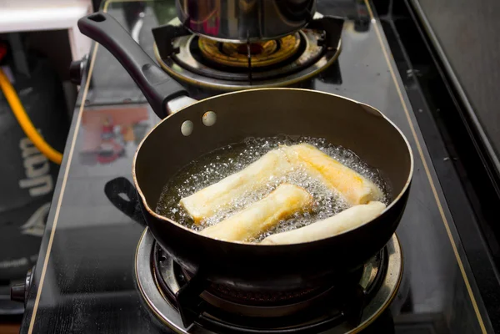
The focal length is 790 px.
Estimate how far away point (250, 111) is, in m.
0.750
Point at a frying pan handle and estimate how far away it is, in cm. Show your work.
Location: (132, 60)
Edges: (89, 15), (171, 99)
Span in pixels = sqrt((171 - 89)^2 + (99 - 15)^2) = 117 px
True span ≈ 11.5 cm
Depth = focal length * true span / span in pixels = 790 * 11.5 / 117 = 77.6 cm
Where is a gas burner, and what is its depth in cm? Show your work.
Location: (247, 58)
Edges: (159, 61), (339, 53)
Span in pixels = sqrt((339 - 159)^2 + (61 - 53)^2) = 180 px
True span ≈ 21.0 cm
Depth = focal length * true span / span in pixels = 790 * 21.0 / 180 = 92.2 cm
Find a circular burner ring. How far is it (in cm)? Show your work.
Location: (240, 79)
Edges: (167, 71), (337, 58)
Span in pixels = sqrt((337 - 167)^2 + (71 - 58)^2) = 170 px
True span ≈ 19.4 cm
Depth = focal length * true span / span in pixels = 790 * 19.4 / 170 = 90.2 cm
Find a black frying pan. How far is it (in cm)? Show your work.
Location: (238, 128)
Edges: (78, 25), (388, 238)
Span in pixels = sqrt((388 - 78)^2 + (238 - 25)^2) = 376 px
True span ≈ 34.0 cm
Depth = focal length * true span / span in pixels = 790 * 34.0 / 376 = 71.4 cm
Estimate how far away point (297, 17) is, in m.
0.875
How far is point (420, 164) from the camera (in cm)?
79.6
